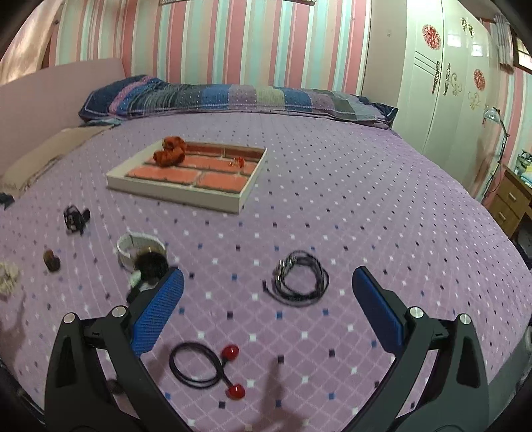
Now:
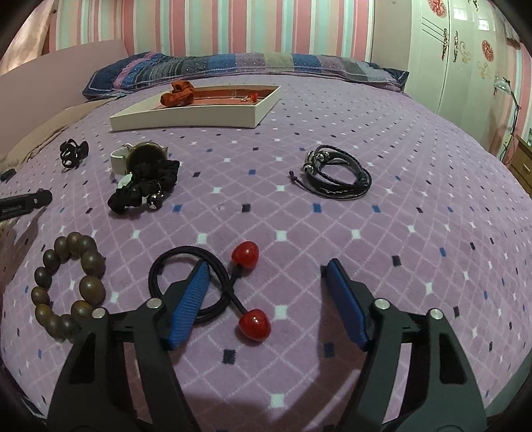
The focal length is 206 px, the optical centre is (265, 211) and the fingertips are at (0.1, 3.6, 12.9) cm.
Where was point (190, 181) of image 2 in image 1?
[188, 282]
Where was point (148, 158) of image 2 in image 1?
[153, 261]
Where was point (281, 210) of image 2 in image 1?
[254, 317]
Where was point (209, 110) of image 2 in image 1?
[199, 194]
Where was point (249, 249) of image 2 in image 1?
[233, 350]
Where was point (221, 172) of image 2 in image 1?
[211, 276]
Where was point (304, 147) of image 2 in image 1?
[278, 245]
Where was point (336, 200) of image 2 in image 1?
[295, 307]
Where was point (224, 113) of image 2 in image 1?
[212, 198]
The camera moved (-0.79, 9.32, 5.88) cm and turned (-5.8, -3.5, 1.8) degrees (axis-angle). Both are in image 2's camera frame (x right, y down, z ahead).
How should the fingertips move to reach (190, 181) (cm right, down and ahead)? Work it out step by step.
In image 1: (188, 282)
Lens distortion: too large to triangulate
Estimated depth ≈ 17.9 cm
Right of the camera ≈ -6.9 cm
Down from the camera ≈ -2.8 cm
From the fingertips = (right, down, depth) − fingertips = (-6.9, -2.8, 17.9) − (0.1, 3.6, 12.9) = (-7.0, -6.4, 5.0) cm
Between the fingers? no
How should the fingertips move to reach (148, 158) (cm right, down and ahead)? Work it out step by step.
In image 1: (153, 261)
Lens distortion: too large to triangulate
Estimated depth ≈ 17.3 cm
Right of the camera ≈ -11.4 cm
Down from the camera ≈ -5.2 cm
From the fingertips = (right, down, depth) − fingertips = (-11.4, -5.2, 17.3) − (0.1, 3.6, 12.9) = (-11.5, -8.8, 4.4) cm
Between the fingers? no
